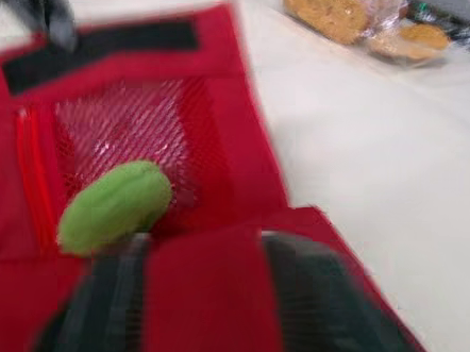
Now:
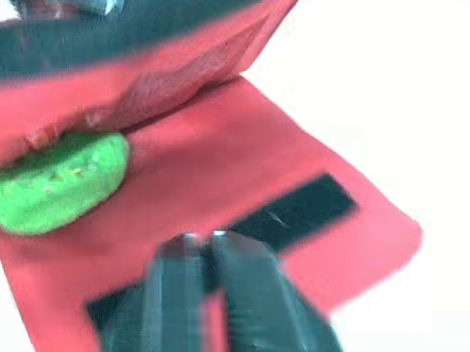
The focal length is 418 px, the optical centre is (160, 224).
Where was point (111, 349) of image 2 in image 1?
on the gripper
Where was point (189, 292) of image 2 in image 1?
on the gripper
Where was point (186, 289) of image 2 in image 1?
on the gripper
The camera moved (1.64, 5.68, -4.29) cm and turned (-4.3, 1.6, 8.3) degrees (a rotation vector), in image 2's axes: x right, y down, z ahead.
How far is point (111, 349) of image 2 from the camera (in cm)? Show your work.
Same point in image 1: it moves with the camera, so can't triangulate
Estimated depth ~ 6.3 cm
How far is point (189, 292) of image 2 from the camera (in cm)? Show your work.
Same point in image 1: it moves with the camera, so can't triangulate
Estimated depth ~ 7.0 cm
